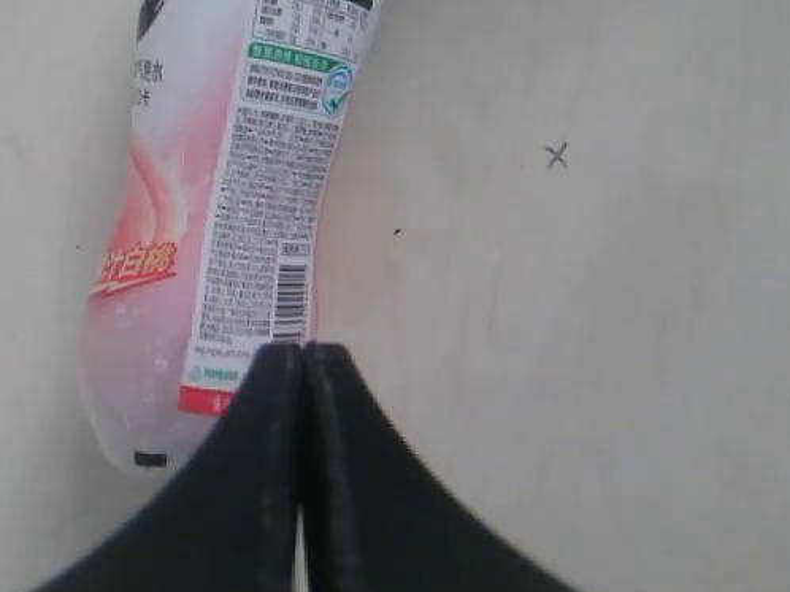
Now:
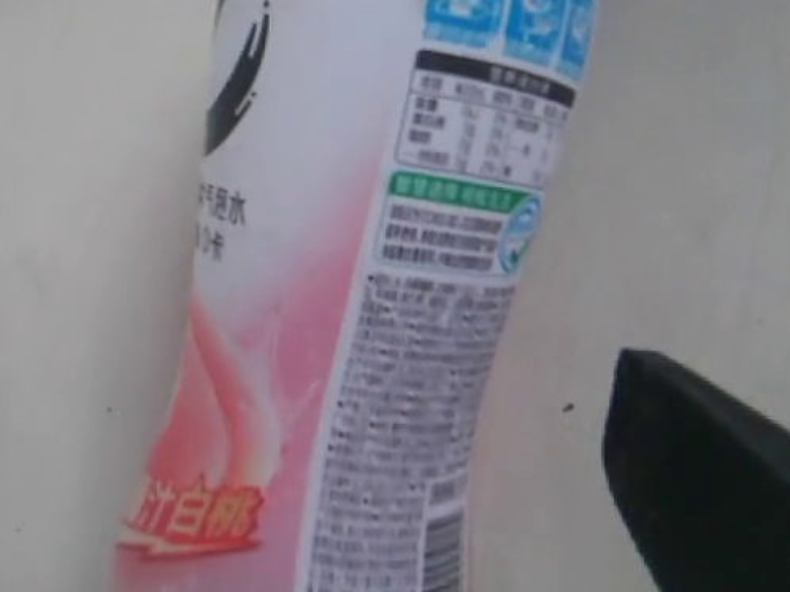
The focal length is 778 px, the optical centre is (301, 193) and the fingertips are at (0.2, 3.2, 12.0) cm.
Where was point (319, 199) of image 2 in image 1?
[207, 61]
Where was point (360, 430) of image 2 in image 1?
[235, 205]
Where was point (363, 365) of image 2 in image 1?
[236, 165]
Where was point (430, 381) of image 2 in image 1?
[279, 177]
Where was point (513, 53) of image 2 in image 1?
out of view
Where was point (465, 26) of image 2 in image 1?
out of view
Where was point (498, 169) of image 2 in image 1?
[317, 43]
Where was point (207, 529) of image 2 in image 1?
[143, 269]
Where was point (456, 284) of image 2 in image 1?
[293, 116]
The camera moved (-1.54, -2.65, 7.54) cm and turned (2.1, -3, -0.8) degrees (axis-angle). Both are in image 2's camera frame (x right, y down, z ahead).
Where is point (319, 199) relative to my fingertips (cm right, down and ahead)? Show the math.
Match in image 1: (207, 61)
Lens distortion: small
Corrected for the turn = (207, 61) rotated by (-2.1, 3, 0.8) degrees = (250, 90)
Shift in y = 90 - 199 = -109 px
Pixels from centre = 90 - 193 = -103 px
Depth = (focal length * move down - pixels from centre * move ahead) / shift = (778 * (-2.65) - (-103) * 7.54) / (-109) = (-2061.7 - (-776.62)) / (-109) = -1285.08 / (-109) = 11.8 cm
Right of the camera = (x - centre x) * depth / focal length = (319 - 301) * 11.8 / 778 = 0.3 cm
Down from the camera = (y - centre y) * depth / focal length = (199 - 193) * 11.8 / 778 = 0.1 cm
Offset = (right, down, depth) - fingertips = (0.3, 0.1, 11.8) - (0.2, 3.2, 12.0) = (0.1, -3.1, -0.2) cm
Is that point where the fingertips would close? no
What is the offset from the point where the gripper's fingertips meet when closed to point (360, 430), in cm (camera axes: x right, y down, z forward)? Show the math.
Match in image 1: (235, 205)
Lens distortion: small
Corrected for the turn = (235, 205) rotated by (-2.1, 3, 0.8) degrees = (275, 233)
Shift in y = 233 - 430 = -197 px
Pixels from centre = 233 - 193 = 40 px
Depth = (focal length * move down - pixels from centre * move ahead) / shift = (778 * (-2.65) - 40 * 7.54) / (-197) = (-2061.7 - 301.6) / (-197) = -2363.3 / (-197) = 12.0 cm
Right of the camera = (x - centre x) * depth / focal length = (360 - 301) * 12.0 / 778 = 0.9 cm
Down from the camera = (y - centre y) * depth / focal length = (430 - 193) * 12.0 / 778 = 3.7 cm
Offset = (right, down, depth) - fingertips = (0.9, 3.7, 12.0) - (0.2, 3.2, 12.0) = (0.7, 0.5, 0.0) cm
Is that point where the fingertips would close? yes
